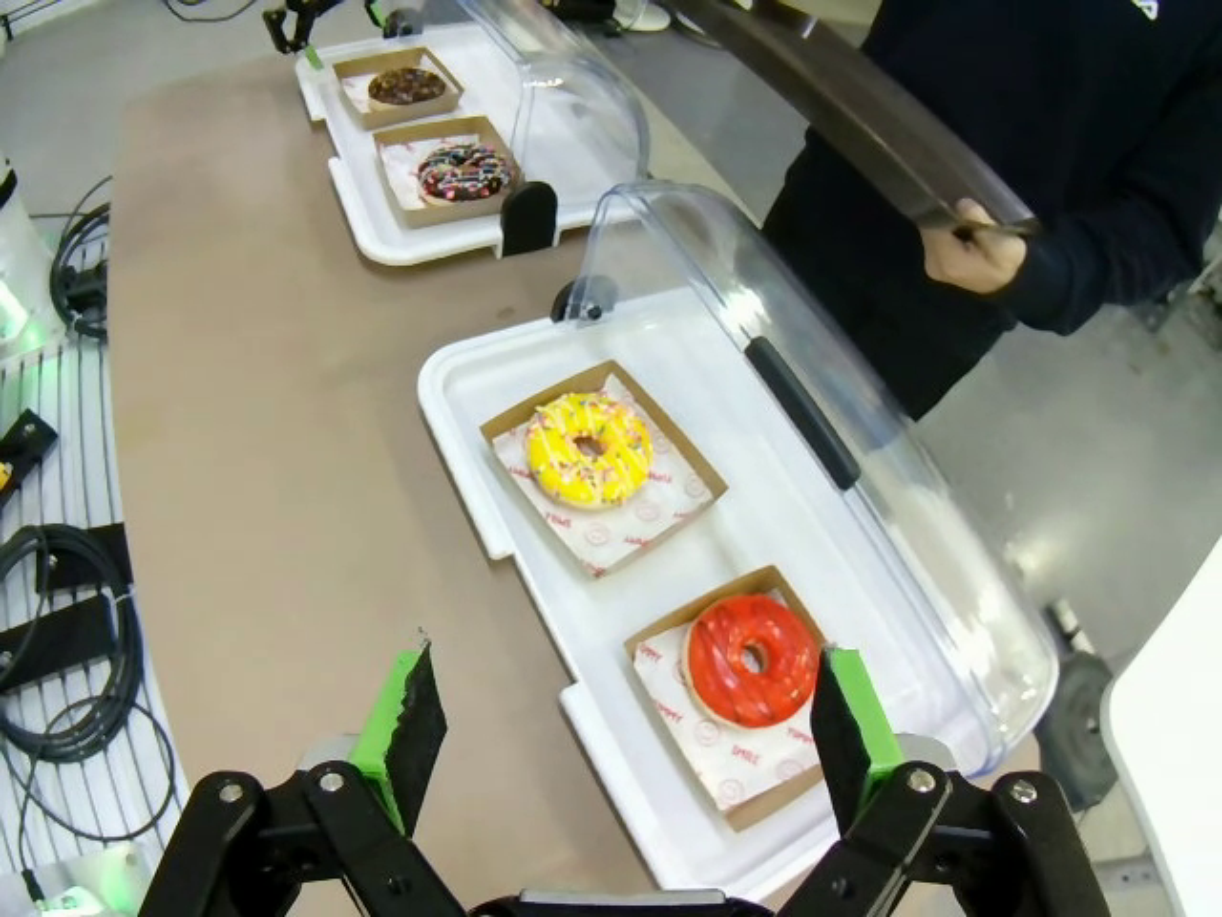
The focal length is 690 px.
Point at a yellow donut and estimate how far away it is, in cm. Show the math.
Location: (587, 444)
Opposite edges: (526, 450), (652, 450)
Apparent size = 652 - 526 = 126 px
Actual size ≈ 9.6 cm
Depth = focal length * actual size / apparent size = 690 * 9.6 / 126 = 52.6 cm
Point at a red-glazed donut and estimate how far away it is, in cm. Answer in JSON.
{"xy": [745, 629], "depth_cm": 45.2}
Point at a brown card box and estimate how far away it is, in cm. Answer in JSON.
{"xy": [760, 581], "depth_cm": 48.0}
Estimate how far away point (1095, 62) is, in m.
0.401
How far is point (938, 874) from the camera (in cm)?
8.8
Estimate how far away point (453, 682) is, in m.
0.433
